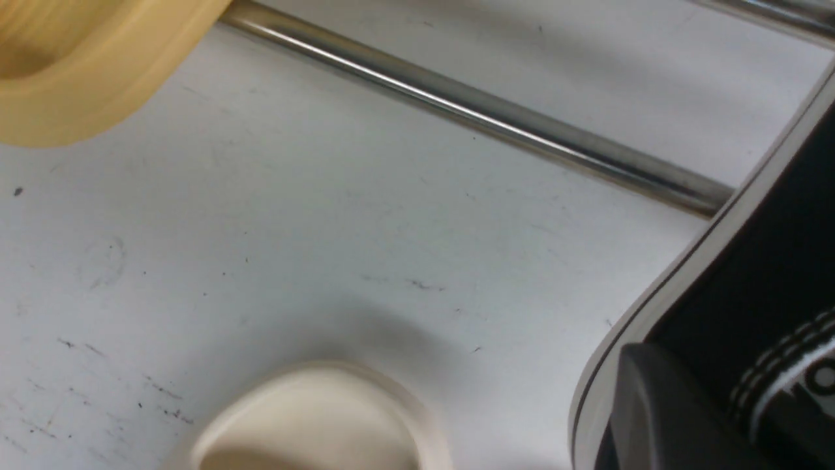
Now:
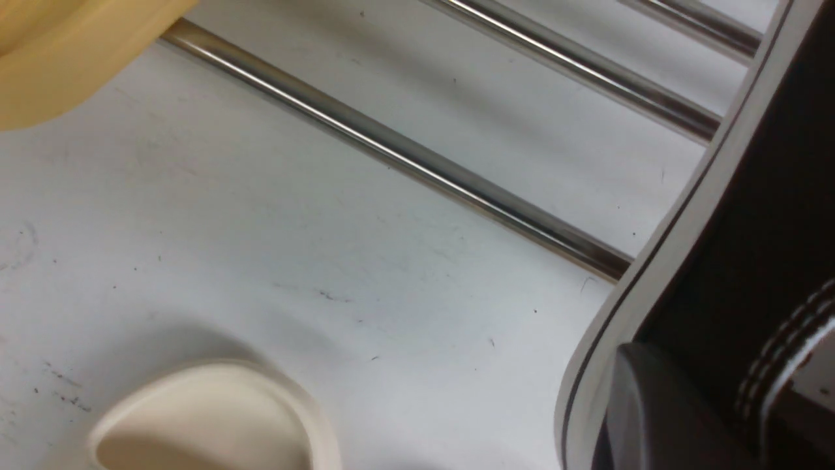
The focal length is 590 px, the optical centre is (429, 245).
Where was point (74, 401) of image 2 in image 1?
[177, 413]
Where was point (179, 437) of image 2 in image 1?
[283, 447]
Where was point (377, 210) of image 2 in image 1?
[465, 186]
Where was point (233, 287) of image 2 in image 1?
[322, 284]
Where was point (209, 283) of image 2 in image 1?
[296, 282]
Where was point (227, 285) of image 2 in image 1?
[316, 283]
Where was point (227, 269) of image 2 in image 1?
[313, 266]
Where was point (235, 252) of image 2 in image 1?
[319, 247]
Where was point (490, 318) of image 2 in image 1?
[605, 295]
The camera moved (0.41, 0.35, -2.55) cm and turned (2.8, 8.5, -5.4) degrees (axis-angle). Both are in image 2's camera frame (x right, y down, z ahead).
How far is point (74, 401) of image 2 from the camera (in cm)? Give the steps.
Same point in image 1: (177, 413)
Lens distortion: small
Without the rotation = (177, 413) rotated by (-2.8, -8.5, 5.4) degrees = (43, 429)
Disparity in x = 43 − 74 = -31 px
Pixels from centre = 43 − 429 = -386 px
Depth = (focal length × move right − pixels from centre × move ahead) / disparity = (590 × 0.41 − (-386) × (-2.55)) / (-31) = (241.9 − 984.3) / (-31) = -742.4 / (-31) = 23.9 cm
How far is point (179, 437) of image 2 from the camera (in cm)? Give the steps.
Same point in image 1: (283, 447)
Lens distortion: small
Without the rotation = (283, 447) rotated by (-2.8, -8.5, 5.4) degrees = (161, 471)
Disparity in y = 471 − 437 = 34 px
Pixels from centre = 471 − 245 = 226 px
Depth = (focal length × move down − pixels from centre × move ahead) / disparity = (590 × 0.35 − 226 × (-2.55)) / 34 = (206.5 − (-576.3)) / 34 = 782.8 / 34 = 23.0 cm
